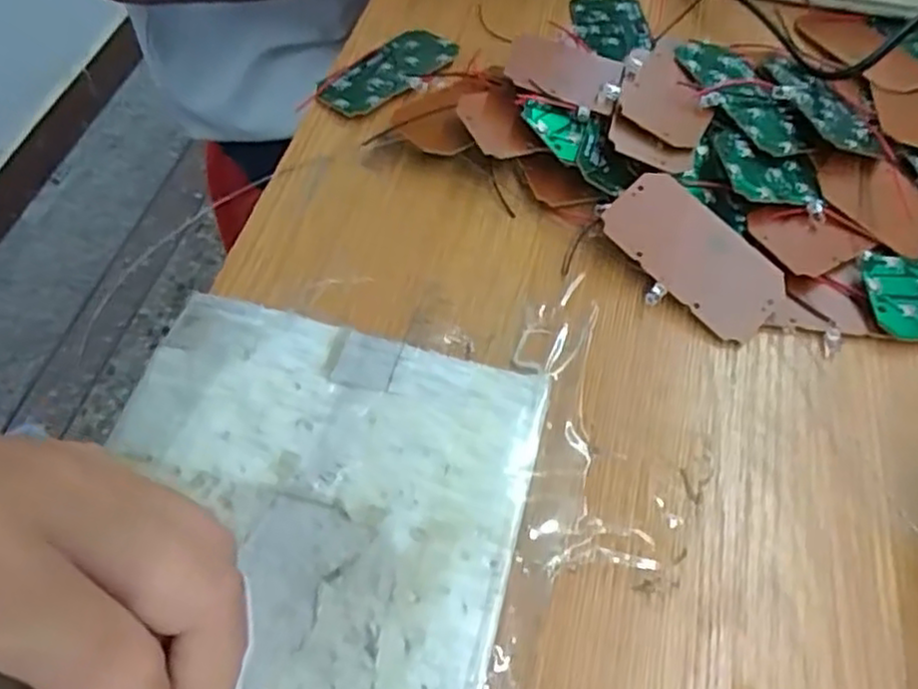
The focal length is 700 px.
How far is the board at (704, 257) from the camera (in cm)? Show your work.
Endpoints: (622, 192), (767, 319)
True size ≈ 7.7 cm
Size in pixels = √((767 − 622)² + (319 − 192)²) = 193 px
Distance from the camera = focal length × true size ÷ size in pixels = 700 × 7.7 ÷ 193 = 27.9 cm
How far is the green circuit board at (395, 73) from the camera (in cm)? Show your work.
Endpoints: (329, 109), (447, 38)
True size ≈ 6.7 cm
Size in pixels = √((447 − 329)² + (109 − 38)²) = 138 px
Distance from the camera = focal length × true size ÷ size in pixels = 700 × 6.7 ÷ 138 = 34.0 cm
